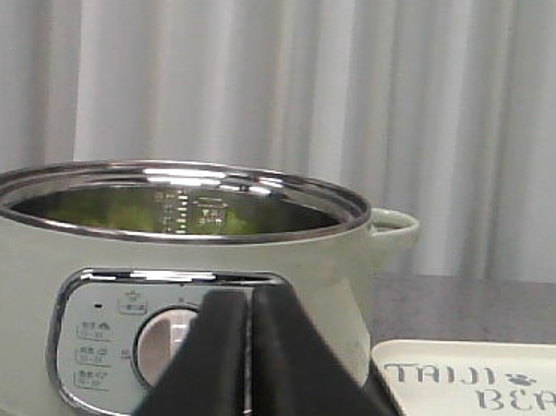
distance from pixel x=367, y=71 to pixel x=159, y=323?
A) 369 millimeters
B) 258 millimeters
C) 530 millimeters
C) 530 millimeters
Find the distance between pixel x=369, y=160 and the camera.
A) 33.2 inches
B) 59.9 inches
A) 33.2 inches
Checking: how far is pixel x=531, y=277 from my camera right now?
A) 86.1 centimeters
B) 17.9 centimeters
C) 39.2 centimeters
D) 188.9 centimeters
A) 86.1 centimeters
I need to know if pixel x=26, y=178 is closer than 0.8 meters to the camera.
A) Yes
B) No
A) Yes
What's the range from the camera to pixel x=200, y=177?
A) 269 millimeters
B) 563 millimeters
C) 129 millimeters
B) 563 millimeters
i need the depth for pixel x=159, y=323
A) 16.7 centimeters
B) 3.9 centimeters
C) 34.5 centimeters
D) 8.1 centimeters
C) 34.5 centimeters
